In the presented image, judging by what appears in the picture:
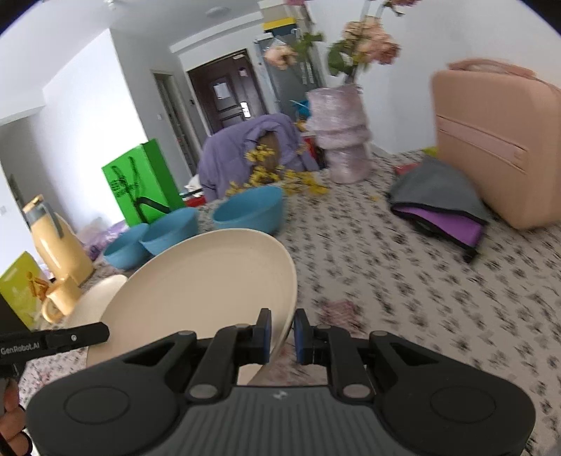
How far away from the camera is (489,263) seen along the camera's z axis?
0.265 meters

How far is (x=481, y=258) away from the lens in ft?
0.909

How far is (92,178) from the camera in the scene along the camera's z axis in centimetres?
256.0

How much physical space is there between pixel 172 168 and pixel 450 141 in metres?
3.157

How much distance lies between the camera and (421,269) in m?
0.306

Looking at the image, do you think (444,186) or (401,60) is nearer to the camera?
(444,186)

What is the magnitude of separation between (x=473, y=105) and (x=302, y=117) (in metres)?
2.369

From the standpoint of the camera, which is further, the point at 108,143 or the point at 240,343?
the point at 108,143

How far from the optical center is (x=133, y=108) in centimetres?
216.8

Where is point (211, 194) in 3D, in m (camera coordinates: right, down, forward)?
(-0.363, -0.309, 1.303)

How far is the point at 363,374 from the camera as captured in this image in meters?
0.062

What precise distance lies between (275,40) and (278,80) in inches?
20.27

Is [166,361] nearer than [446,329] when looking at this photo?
Yes

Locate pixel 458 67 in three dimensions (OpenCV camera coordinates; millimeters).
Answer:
(312, -328, 289)

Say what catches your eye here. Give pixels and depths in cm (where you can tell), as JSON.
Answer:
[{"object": "bowls", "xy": [251, 209]}, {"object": "cream plate", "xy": [203, 288], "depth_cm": 20.1}, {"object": "yellow jug", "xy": [58, 249], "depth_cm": 54.9}]

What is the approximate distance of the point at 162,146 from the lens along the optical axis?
2.753 metres

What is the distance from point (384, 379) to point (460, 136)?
1.550 ft

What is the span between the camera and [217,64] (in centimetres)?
365.9
